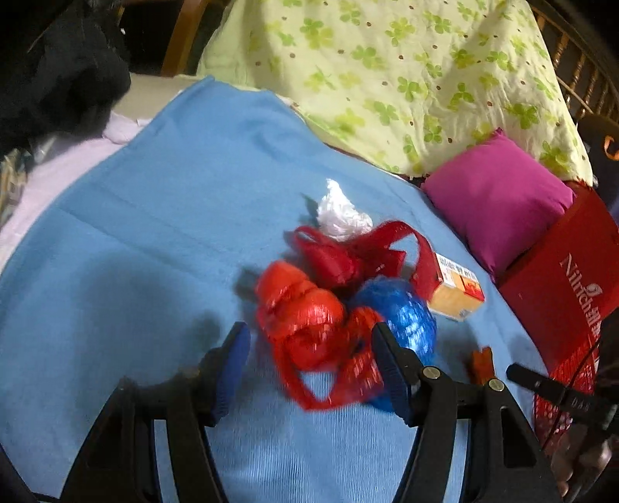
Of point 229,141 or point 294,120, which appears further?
point 294,120

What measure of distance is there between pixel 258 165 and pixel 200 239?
19.0cm

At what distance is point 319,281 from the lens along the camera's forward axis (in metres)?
0.201

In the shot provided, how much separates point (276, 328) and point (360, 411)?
8.8cm

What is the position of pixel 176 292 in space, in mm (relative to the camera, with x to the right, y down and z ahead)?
(-96, 20, 154)

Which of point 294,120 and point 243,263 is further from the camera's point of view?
point 294,120

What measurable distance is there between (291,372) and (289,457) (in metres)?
0.057

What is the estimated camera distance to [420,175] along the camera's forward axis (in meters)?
0.750

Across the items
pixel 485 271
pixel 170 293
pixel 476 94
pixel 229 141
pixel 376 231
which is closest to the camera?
pixel 170 293

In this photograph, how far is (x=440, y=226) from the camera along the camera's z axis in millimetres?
468

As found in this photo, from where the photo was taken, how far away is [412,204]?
0.481 meters

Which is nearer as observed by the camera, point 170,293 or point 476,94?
point 170,293

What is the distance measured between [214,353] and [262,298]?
0.067 m

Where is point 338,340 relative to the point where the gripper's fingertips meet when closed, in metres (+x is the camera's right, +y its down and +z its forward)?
(0.018, 0.009, 0.002)

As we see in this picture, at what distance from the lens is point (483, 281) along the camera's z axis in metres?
0.374

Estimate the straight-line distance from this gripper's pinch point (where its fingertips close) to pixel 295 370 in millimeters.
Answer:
33

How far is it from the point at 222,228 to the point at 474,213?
20.58 inches

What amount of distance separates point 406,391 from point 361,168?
1.722 feet

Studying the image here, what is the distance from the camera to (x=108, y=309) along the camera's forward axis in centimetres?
11.9

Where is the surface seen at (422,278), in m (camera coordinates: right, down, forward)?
(0.084, 0.009, 0.162)

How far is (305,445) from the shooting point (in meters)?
0.117

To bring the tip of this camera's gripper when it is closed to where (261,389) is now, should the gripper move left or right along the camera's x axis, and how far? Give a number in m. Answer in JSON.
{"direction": "left", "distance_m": 0.030}

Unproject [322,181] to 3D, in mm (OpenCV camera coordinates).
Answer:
(23, -138, 373)

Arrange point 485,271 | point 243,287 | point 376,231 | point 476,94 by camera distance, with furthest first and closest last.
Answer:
point 476,94, point 485,271, point 376,231, point 243,287

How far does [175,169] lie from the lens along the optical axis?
0.825 ft

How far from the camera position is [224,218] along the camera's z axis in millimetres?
226

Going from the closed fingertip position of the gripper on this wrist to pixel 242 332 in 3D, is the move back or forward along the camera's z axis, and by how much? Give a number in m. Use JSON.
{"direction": "back", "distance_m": 0.025}
